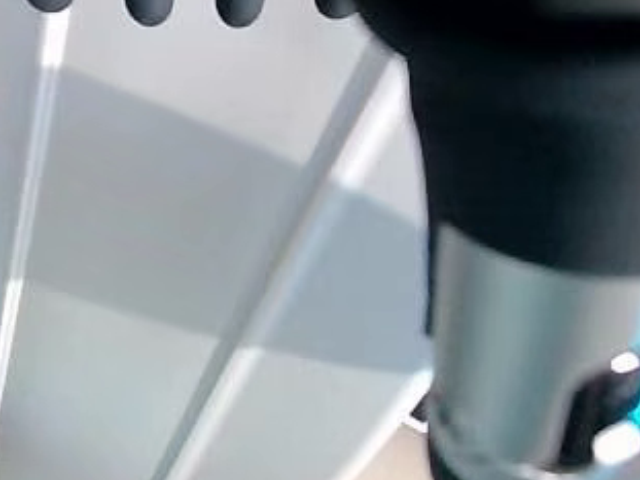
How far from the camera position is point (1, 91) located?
10.95 inches

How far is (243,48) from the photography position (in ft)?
0.67

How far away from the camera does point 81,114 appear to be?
0.774ft

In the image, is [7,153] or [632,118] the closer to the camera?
[632,118]

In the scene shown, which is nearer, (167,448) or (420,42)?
(420,42)

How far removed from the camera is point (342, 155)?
8.23 inches

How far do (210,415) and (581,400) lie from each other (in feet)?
0.74

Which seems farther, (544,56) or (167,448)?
(167,448)

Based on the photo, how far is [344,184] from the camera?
0.21 meters

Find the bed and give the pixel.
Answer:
[138, 318]

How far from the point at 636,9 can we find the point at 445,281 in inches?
1.42

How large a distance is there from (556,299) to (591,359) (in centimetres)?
1.0

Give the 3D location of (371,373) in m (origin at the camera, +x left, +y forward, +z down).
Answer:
(-0.018, 0.247, 0.050)

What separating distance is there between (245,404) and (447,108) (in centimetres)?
23.1

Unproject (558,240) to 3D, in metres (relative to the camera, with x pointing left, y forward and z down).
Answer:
(-0.022, 0.067, 0.000)

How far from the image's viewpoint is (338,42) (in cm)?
19.3

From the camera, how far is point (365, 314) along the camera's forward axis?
23.7 centimetres

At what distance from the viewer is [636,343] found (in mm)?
76
